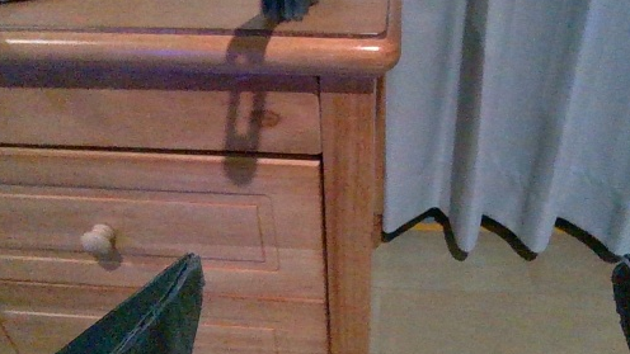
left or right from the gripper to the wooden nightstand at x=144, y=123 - Left
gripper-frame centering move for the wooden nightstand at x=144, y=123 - Left: 7 in; down: 4 in
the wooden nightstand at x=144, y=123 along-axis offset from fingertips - 10 in
